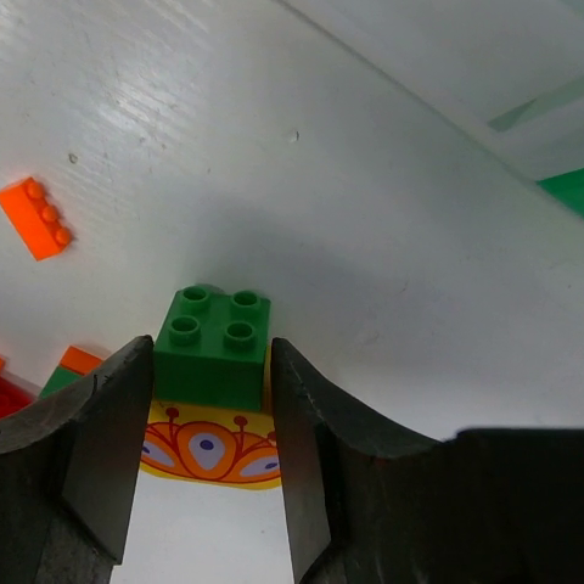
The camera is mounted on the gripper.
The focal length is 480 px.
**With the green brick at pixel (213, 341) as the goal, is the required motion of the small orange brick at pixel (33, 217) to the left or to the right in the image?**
right

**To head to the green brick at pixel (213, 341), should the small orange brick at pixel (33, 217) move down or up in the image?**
down

